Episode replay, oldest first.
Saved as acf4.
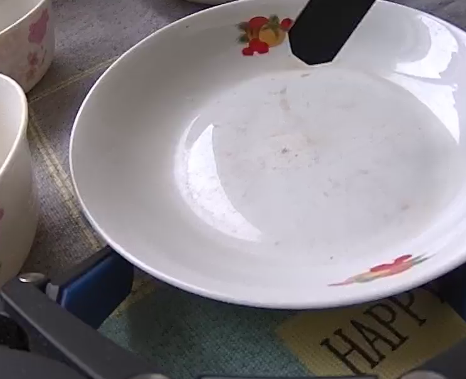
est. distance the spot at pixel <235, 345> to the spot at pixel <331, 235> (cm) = 5
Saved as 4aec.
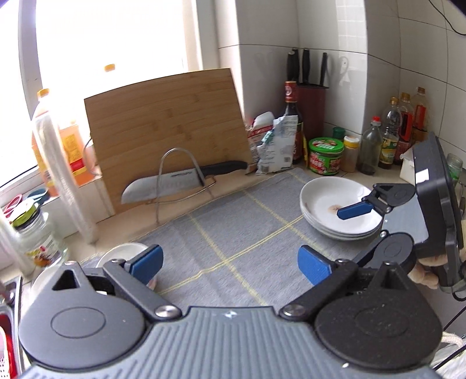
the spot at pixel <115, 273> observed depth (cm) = 8
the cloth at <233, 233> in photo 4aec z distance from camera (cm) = 42
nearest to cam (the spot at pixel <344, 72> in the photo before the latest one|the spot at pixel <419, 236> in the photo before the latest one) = spot at pixel <419, 236> in the photo before the latest one
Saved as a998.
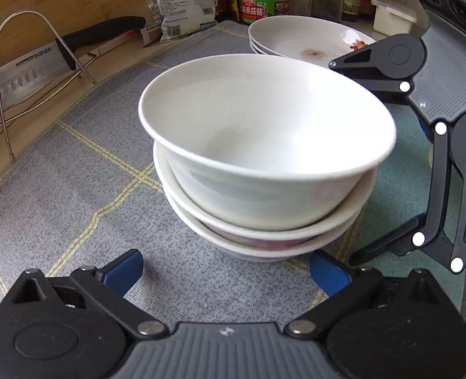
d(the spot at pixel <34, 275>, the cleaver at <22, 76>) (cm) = 26
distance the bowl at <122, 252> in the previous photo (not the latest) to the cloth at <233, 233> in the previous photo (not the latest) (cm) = 21
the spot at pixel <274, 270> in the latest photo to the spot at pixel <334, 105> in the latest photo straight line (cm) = 10
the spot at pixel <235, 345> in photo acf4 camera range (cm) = 14
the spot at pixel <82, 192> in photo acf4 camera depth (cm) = 15
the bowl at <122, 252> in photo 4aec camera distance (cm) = 34
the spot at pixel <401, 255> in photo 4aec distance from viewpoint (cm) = 13
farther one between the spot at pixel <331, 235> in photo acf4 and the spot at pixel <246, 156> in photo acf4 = spot at pixel <246, 156> in photo acf4
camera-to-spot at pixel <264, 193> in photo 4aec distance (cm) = 53
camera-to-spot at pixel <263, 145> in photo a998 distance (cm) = 15
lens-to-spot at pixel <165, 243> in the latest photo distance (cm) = 16
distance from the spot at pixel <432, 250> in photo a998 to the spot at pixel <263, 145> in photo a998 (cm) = 12
